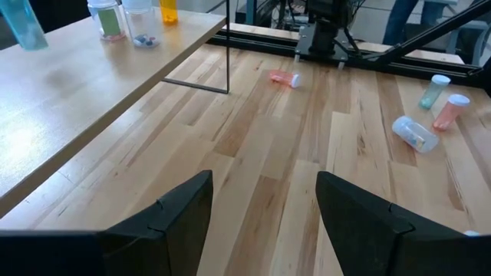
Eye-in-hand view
left-right and up-down from the tool axis to the orange bottle at (x=167, y=11):
Left 127 millimeters / up 109 millimeters.
the pink bottle at (x=457, y=102) separation from fingertips:
437 millimeters.
forward reach from fingertips to the orange bottle at (x=167, y=11):
306 millimeters.
